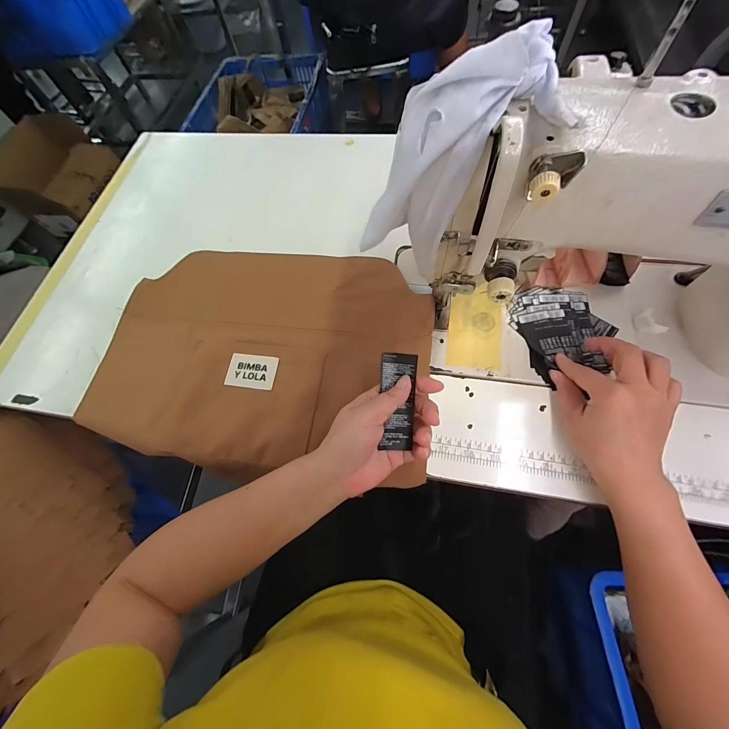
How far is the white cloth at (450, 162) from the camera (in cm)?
22.5
